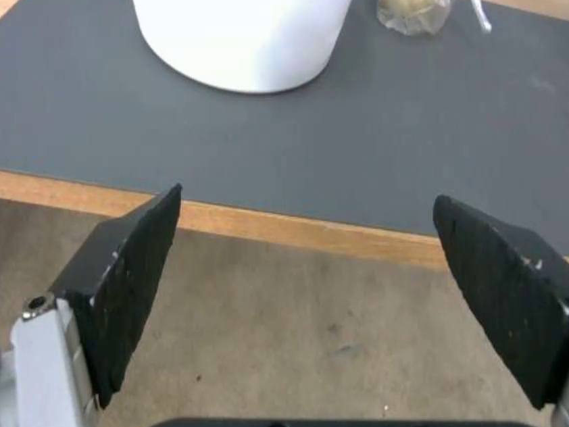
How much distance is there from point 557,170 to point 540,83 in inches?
5.66

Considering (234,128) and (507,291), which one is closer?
(507,291)

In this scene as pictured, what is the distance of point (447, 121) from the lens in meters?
0.309

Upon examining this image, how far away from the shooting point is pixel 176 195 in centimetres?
12.4

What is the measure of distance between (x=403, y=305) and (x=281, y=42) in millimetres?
991

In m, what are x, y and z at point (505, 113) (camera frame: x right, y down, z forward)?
(0.226, -0.077, 0.337)

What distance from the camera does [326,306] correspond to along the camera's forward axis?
3.392 feet

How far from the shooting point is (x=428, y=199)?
249mm

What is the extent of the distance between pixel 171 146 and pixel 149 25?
0.288ft

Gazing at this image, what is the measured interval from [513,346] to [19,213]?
123.2 centimetres

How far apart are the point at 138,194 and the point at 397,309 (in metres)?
1.018

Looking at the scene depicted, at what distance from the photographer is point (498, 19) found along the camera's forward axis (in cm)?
49.0

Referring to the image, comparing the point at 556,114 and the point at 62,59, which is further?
the point at 556,114

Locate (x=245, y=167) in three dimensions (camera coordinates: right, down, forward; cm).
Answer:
(-2.8, -2.4, 23.0)

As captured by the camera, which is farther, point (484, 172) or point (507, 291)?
point (484, 172)

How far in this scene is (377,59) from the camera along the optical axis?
1.143 feet

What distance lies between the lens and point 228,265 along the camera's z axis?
1040mm

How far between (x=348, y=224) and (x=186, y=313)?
31.78 inches

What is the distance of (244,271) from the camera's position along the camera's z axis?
1.040m

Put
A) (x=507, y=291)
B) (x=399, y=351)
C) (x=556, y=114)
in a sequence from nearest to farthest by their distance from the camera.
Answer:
1. (x=507, y=291)
2. (x=556, y=114)
3. (x=399, y=351)

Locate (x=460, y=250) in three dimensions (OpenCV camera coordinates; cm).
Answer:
(5.9, 0.9, 11.1)

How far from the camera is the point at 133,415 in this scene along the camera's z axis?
0.778 metres

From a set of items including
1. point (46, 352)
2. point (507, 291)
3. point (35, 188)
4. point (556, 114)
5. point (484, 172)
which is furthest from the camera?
point (556, 114)
